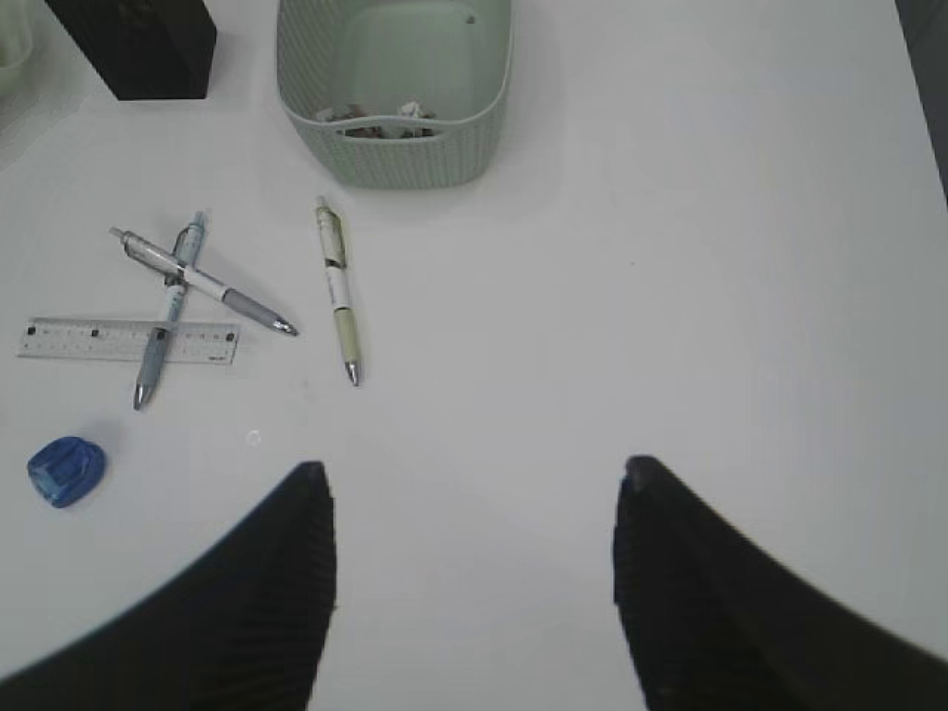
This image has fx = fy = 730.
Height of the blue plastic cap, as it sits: 1.8 centimeters.
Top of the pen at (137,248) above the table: 2.5 centimeters.
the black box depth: 53.6 centimeters.
